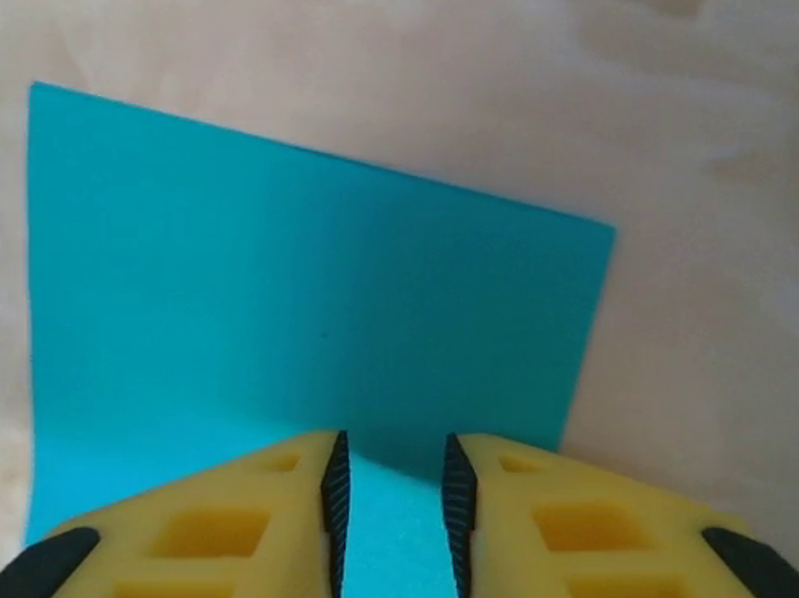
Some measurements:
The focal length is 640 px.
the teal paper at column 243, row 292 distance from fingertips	3.5 centimeters
